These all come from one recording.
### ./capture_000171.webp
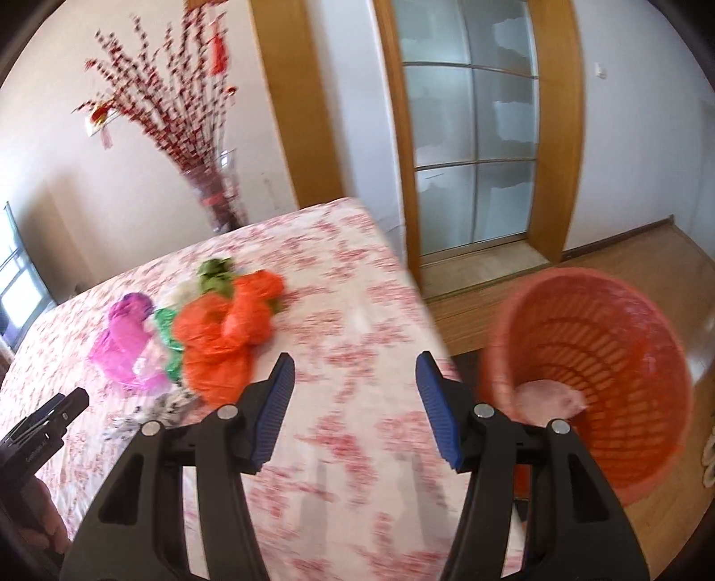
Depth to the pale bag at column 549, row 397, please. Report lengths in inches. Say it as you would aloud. Twelve inches.
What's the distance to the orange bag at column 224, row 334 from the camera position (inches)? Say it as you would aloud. Nine inches.
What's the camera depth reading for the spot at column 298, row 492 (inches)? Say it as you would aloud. Six inches.
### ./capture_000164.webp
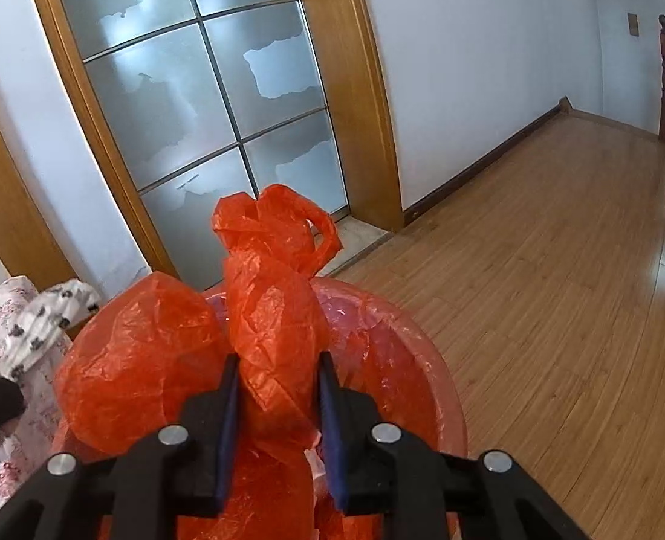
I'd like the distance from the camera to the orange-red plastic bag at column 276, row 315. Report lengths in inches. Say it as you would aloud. Four inches.
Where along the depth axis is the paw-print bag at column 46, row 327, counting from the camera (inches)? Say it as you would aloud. Five inches.
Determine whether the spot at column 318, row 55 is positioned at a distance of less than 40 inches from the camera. No.
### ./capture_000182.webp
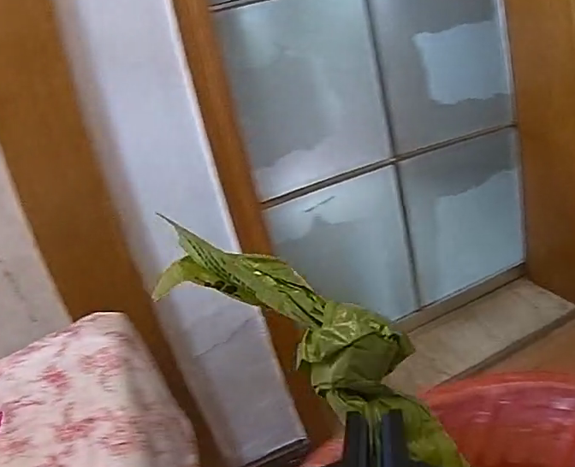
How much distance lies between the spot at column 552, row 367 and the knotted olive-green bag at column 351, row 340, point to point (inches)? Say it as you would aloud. Fifty-six inches.
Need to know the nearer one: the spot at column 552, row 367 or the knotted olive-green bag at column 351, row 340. The knotted olive-green bag at column 351, row 340.
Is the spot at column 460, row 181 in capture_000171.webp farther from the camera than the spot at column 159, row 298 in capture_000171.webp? Yes.
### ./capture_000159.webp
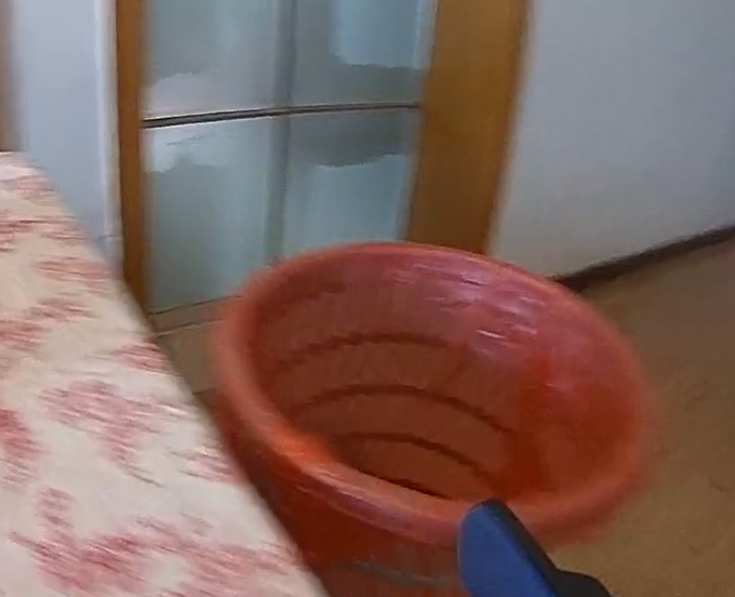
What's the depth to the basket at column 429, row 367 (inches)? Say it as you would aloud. Twenty-two inches.
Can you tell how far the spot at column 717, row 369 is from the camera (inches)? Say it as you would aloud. Seventy-nine inches.
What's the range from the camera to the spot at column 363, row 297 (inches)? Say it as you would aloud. Twenty-one inches.
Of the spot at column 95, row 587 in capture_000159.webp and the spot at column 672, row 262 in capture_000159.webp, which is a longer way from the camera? The spot at column 672, row 262 in capture_000159.webp.
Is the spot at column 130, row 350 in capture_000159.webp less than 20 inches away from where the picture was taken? Yes.
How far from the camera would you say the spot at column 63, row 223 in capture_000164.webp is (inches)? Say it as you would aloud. Thirty inches.
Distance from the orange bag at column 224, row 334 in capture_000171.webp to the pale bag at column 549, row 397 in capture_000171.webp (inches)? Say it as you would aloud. Seventeen inches.
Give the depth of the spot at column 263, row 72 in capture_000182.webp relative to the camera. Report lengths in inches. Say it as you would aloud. Forty-nine inches.
